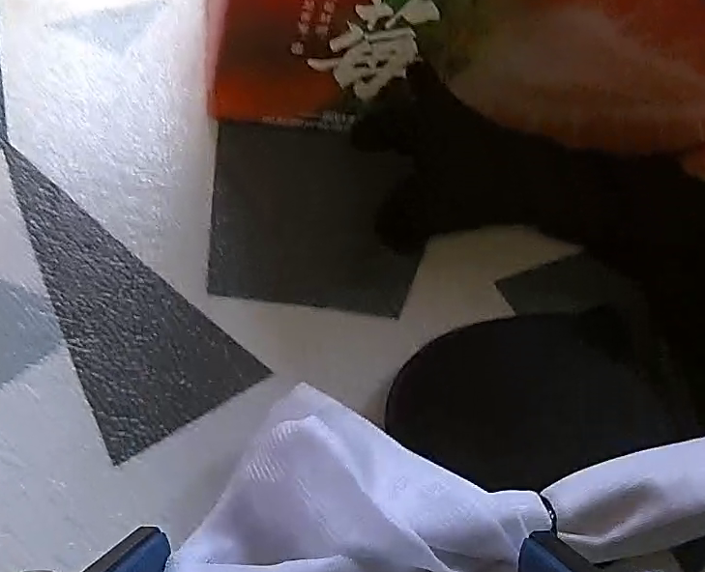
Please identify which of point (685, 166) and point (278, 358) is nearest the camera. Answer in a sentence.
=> Comparing how far point (685, 166) and point (278, 358) are from the camera, the nearer is point (278, 358).
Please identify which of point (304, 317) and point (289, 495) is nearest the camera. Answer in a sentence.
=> Comparing how far point (304, 317) and point (289, 495) are from the camera, the nearer is point (289, 495).
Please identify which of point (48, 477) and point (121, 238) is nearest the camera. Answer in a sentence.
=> Comparing how far point (48, 477) and point (121, 238) are from the camera, the nearer is point (48, 477).
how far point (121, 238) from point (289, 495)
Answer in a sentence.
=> The distance from point (121, 238) to point (289, 495) is 12.4 centimeters.
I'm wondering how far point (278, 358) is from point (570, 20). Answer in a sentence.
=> A string stretched from point (570, 20) to point (278, 358) would measure 16.9 centimeters.
